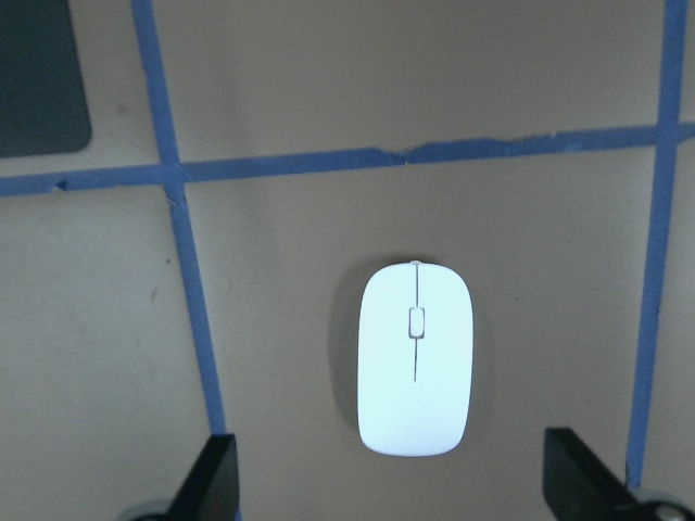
The surface at (x=235, y=280) is at a depth of 26.9 cm.
Depth comparison of the surface at (x=628, y=360) and the surface at (x=369, y=16): the farther is the surface at (x=628, y=360).
The distance from the camera to the mouse seen at (x=415, y=359) is 25.3 cm.
From the camera's viewpoint, the closer of the surface at (x=366, y=48) and the surface at (x=17, y=479) is the surface at (x=366, y=48).
From the viewpoint of this photo, the surface at (x=142, y=121) is 24.5 cm away.
